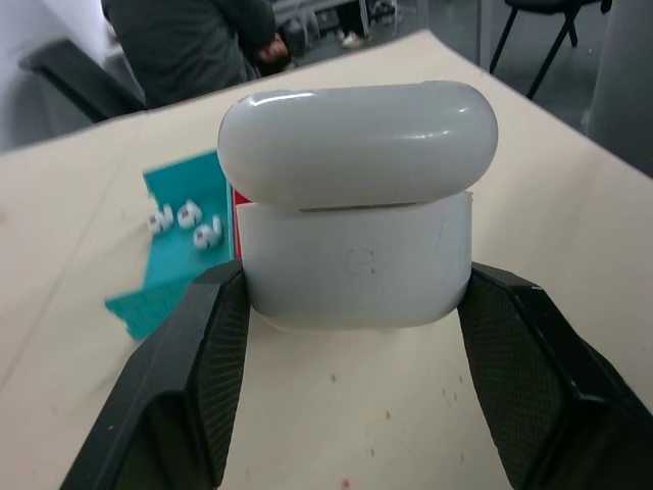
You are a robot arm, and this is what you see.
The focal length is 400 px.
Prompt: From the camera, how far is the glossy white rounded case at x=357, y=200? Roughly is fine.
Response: ~78 millimetres

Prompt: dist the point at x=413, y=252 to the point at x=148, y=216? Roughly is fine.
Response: ~325 millimetres

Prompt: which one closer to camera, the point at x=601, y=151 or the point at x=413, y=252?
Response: the point at x=413, y=252

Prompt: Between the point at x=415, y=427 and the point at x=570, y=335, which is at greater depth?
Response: the point at x=415, y=427

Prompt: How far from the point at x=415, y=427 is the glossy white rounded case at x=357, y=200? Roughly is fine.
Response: ~122 millimetres

